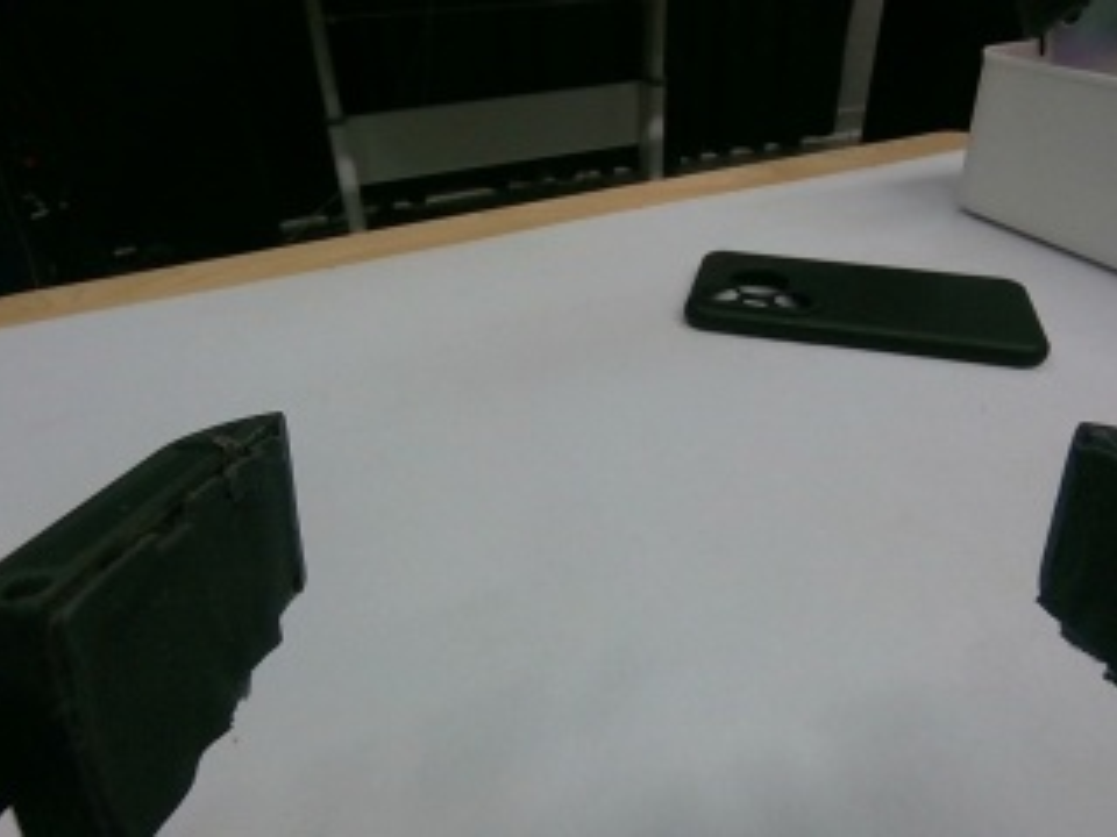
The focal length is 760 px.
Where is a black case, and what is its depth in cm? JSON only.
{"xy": [863, 305], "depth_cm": 36.5}
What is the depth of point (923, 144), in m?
0.648
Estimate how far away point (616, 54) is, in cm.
185.6
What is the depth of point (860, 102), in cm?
259.4
